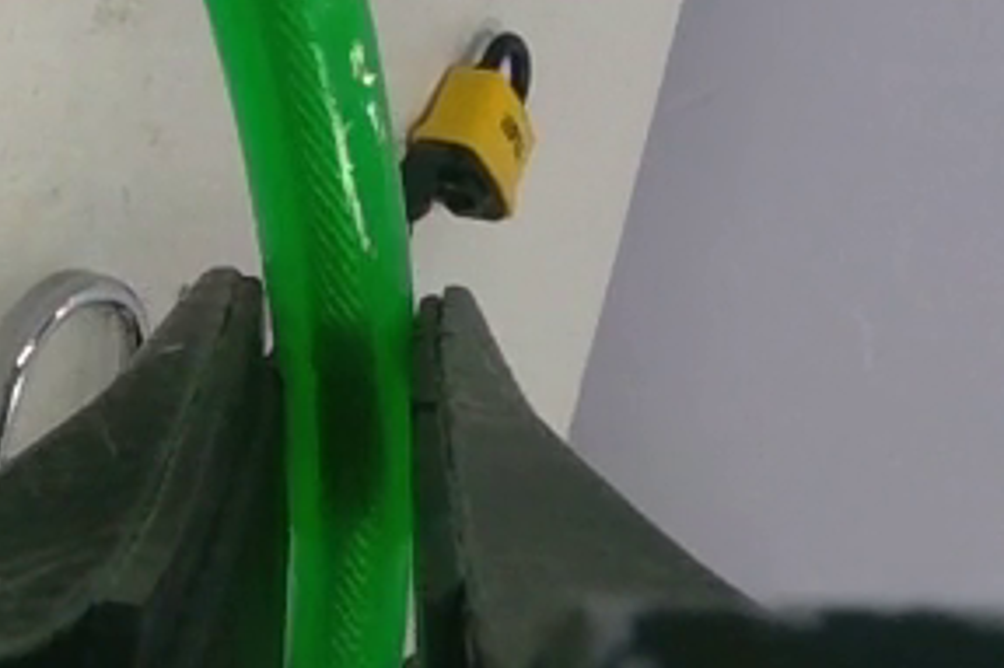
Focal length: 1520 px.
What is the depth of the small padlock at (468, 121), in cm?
53.3
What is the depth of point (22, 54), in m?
0.344
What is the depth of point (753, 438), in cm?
77.6
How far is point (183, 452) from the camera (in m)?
0.097
